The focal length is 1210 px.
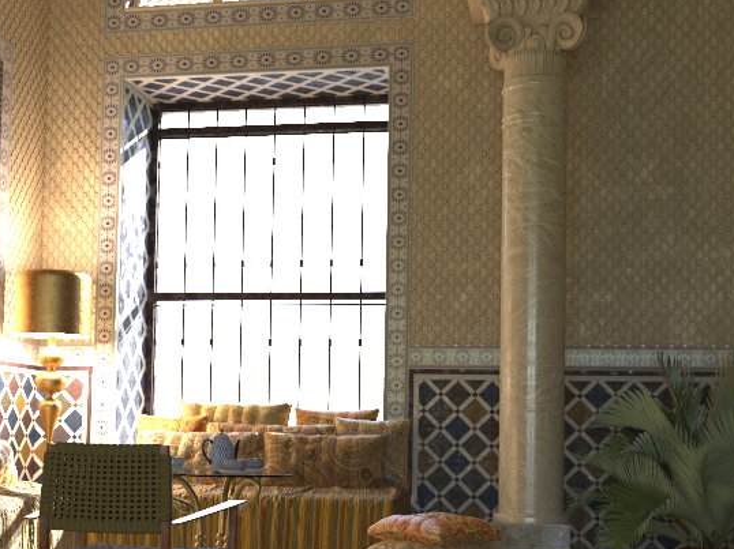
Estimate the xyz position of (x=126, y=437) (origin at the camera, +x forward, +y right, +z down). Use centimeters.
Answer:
(1262, -256, 174)

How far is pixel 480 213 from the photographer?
1195cm

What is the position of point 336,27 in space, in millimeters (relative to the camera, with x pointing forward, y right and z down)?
(12439, -319, -2482)

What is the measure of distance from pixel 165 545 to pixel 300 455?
18.6ft

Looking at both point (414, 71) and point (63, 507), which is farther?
point (414, 71)

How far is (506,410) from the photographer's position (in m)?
10.8

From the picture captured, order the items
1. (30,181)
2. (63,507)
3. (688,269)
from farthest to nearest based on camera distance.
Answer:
1. (30,181)
2. (688,269)
3. (63,507)

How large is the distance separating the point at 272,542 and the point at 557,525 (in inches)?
98.0

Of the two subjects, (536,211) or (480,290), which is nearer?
(536,211)

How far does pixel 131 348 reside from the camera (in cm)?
1283

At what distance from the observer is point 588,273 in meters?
11.7

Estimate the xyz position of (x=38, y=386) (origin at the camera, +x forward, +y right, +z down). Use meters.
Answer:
(11.47, -3.17, 1.08)

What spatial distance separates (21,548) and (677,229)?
21.8 ft

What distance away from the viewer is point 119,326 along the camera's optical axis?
41.0 feet

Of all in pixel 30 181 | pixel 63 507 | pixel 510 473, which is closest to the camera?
pixel 63 507

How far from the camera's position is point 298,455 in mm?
11089

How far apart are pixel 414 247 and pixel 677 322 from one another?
8.50 feet

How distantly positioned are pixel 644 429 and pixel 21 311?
5.85 meters

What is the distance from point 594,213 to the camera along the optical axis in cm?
1177

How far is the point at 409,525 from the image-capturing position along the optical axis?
30.7 ft

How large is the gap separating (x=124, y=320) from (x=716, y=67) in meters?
6.38

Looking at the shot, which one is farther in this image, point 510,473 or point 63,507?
point 510,473

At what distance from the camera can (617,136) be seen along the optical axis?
11841 millimetres
